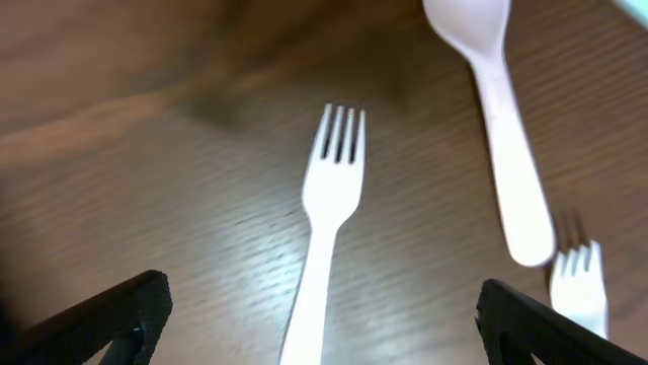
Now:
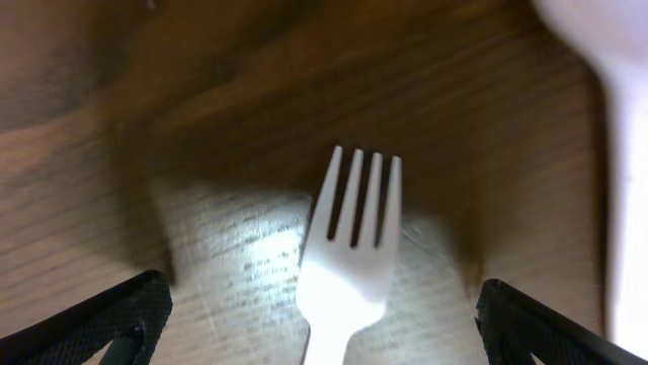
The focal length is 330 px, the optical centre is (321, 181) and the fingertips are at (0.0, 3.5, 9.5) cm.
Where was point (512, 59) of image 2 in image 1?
[422, 43]
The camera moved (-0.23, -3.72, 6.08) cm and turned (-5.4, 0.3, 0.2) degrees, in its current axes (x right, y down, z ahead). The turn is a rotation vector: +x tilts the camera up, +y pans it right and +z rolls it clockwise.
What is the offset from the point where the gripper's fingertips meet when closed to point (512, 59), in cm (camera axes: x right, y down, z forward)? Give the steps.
Same point in image 1: (422, 43)
Lens distortion: small
With the camera's turn undone = (422, 43) rotated by (5.4, -0.3, -0.2) degrees = (424, 5)
Disparity in x = 424 - 512 = -88 px
Pixels from centre = 424 - 321 = 103 px
Depth = (focal length * move right - pixels from centre * move ahead) / disparity = (330 * (-0.23) - 103 * 6.08) / (-88) = (-75.9 - 626.24) / (-88) = -702.14 / (-88) = 8.0 cm
Right of the camera = (x - centre x) * depth / focal length = (512 - 321) * 8.0 / 330 = 4.6 cm
Down from the camera = (y - centre y) * depth / focal length = (59 - 181) * 8.0 / 330 = -3.0 cm
From the fingertips = (right, down, depth) - fingertips = (4.6, -3.0, 8.0) - (0.0, 3.5, 9.5) = (4.6, -6.5, -1.5) cm
Is that point where the fingertips would close? no
